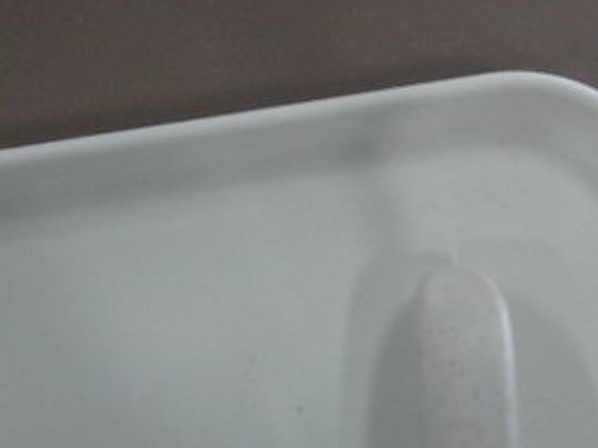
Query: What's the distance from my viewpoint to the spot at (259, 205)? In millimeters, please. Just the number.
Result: 170
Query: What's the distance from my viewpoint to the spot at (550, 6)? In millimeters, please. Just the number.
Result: 171
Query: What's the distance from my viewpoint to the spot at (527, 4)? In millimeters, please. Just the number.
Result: 171
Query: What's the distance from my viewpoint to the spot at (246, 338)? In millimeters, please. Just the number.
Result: 168
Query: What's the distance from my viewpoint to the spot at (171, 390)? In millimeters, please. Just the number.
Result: 168
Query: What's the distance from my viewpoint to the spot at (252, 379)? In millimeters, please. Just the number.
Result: 168
